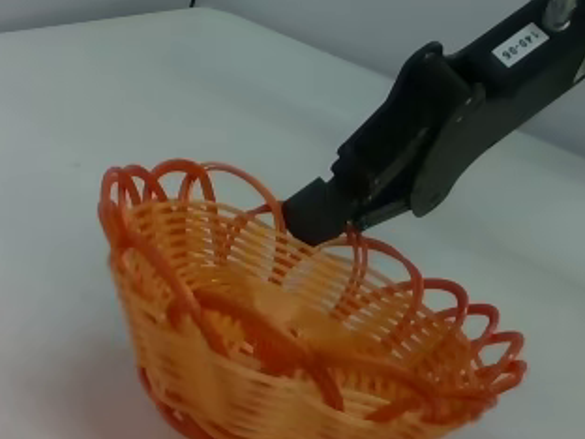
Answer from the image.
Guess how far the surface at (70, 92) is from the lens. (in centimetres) 60.2
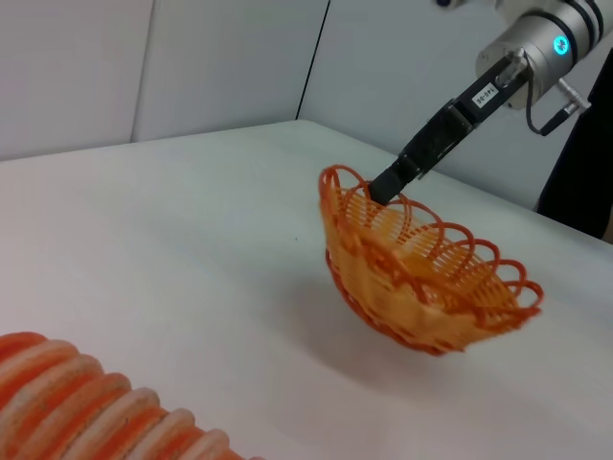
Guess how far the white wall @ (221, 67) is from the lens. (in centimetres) 65.4
